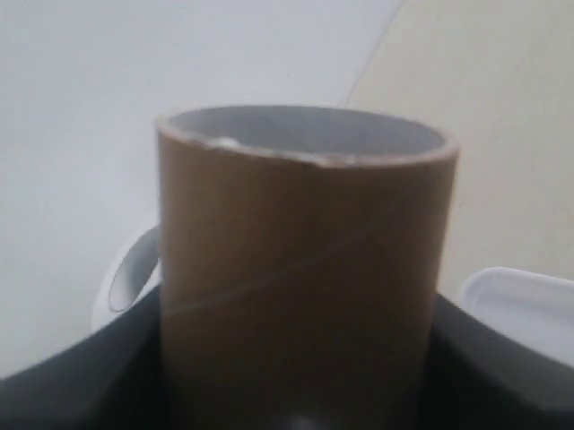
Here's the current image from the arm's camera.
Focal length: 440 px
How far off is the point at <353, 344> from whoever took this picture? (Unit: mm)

77 millimeters

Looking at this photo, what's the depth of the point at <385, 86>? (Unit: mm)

563 millimeters

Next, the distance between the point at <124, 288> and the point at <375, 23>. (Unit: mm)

518 millimeters

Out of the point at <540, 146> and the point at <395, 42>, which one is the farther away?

The point at <395, 42>

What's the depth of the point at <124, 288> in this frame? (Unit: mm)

253 millimeters

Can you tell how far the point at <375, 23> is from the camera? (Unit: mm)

621 millimeters

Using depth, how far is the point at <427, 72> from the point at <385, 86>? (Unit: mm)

60 millimeters

